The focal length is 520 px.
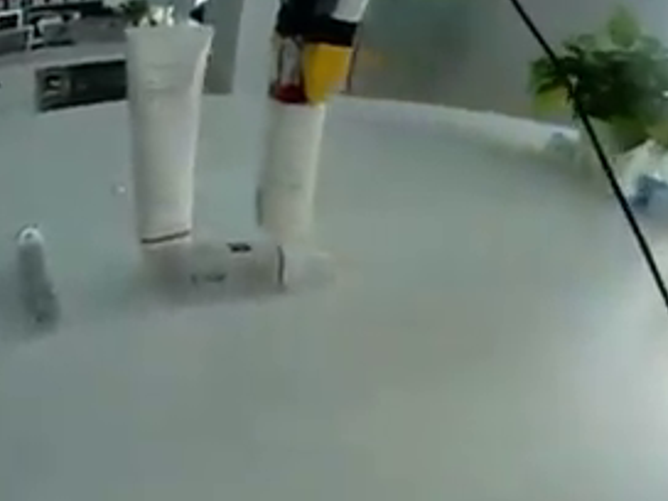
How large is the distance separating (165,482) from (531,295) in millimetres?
344

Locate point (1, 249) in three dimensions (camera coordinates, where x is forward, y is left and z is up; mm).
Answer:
(412, 307, 21)

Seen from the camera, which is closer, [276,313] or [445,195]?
[276,313]

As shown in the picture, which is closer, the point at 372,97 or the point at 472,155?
the point at 472,155

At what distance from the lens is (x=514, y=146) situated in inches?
42.11

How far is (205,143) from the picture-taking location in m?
0.731

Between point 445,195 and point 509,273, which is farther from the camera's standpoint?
point 445,195

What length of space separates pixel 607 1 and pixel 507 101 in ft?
2.688

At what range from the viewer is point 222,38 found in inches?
103.85

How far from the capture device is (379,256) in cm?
46.0

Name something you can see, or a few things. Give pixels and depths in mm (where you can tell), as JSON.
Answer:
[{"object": "potted plant", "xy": [625, 84], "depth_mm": 857}, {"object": "white bottle", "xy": [293, 170], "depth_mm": 392}, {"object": "white table", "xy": [320, 450], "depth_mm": 250}, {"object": "black cable", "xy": [639, 232]}, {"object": "tall white tube", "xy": [165, 131], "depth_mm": 339}, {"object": "small grey bottle", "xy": [33, 276], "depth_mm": 328}]

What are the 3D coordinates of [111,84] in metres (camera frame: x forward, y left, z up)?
(3.031, 1.417, 1.131)

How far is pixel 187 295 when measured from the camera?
0.368 metres

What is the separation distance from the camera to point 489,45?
106.42 inches

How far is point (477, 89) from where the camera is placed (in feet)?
9.270

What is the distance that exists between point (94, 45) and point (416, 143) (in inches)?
97.87

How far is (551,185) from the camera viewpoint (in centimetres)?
81.7

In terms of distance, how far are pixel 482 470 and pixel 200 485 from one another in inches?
5.77
